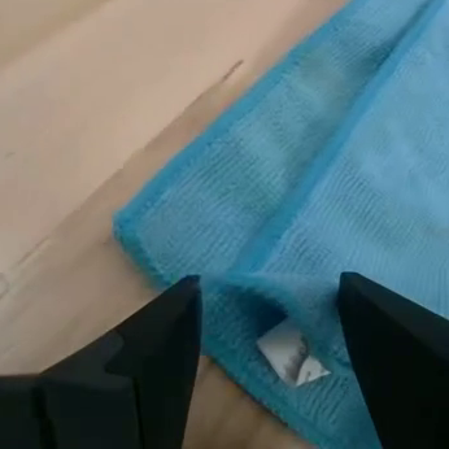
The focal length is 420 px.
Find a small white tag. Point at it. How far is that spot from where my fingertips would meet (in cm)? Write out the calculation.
Where the fingertips would meet: at (268, 293), depth ≈ 11.0 cm
Small white tag: at (284, 352), depth ≈ 11.7 cm
Ahead = object depth - fingertip depth = 11.7 - 11.0 = 0.7 cm
Right of the fingertips ≈ 0.5 cm
Down from the fingertips ≈ 1.8 cm
Total distance = √(ahead² + right² + down²) = √(0.7² + 0.5² + 1.8²) = 2.0 cm
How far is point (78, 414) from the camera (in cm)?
4.0
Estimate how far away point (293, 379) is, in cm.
11.6
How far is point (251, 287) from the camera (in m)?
0.117
